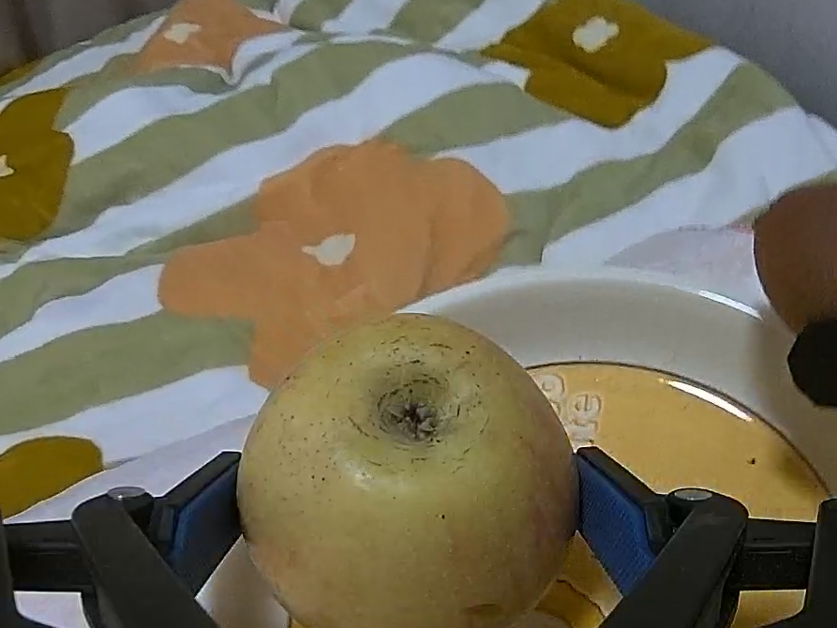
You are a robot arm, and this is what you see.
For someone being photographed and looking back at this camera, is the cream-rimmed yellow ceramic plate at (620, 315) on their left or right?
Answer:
Left
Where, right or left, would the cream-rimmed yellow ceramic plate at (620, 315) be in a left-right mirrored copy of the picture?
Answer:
Left
